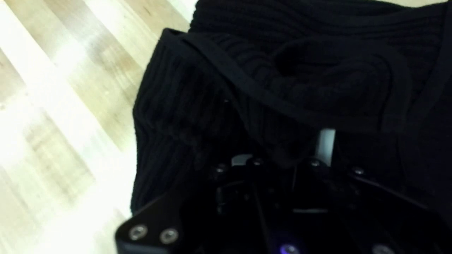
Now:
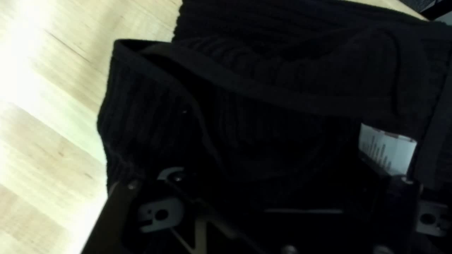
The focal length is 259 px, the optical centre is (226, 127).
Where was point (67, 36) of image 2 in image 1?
out of view
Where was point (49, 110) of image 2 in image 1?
out of view
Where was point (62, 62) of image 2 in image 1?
out of view
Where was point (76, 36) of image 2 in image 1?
out of view
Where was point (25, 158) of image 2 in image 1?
out of view
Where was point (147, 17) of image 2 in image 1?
out of view
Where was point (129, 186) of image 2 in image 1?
on the gripper
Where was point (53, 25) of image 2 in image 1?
out of view
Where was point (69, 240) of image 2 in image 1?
out of view
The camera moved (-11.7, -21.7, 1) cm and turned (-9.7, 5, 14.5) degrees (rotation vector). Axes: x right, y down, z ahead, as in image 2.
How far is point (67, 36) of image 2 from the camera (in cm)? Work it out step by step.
Same point in image 1: out of view, so can't triangulate
Depth ~ 17.6 cm
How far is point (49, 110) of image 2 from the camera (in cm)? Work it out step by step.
Same point in image 1: out of view, so can't triangulate
Depth ~ 17.8 cm
